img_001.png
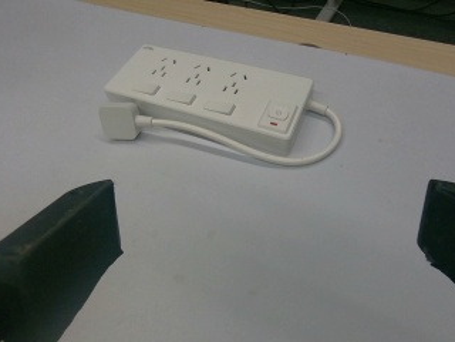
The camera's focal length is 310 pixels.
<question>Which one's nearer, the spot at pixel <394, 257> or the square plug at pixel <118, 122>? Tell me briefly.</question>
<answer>The spot at pixel <394, 257>, by the look of it.</answer>
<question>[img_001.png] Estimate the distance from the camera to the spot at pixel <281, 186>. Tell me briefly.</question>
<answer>Close to 28cm.</answer>
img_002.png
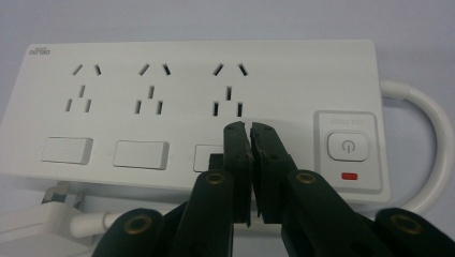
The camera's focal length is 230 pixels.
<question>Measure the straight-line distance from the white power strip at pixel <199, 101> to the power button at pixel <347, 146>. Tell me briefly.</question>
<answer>That's roughly 8cm.</answer>
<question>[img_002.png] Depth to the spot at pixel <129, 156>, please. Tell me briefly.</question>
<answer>Estimated at 12cm.</answer>
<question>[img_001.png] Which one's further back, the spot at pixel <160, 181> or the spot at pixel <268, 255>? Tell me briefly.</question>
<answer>It would be the spot at pixel <160, 181>.</answer>
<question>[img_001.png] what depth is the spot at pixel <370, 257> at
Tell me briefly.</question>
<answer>The spot at pixel <370, 257> sits about 24cm away.</answer>
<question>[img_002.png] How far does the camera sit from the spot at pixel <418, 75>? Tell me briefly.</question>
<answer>It's 14cm away.</answer>
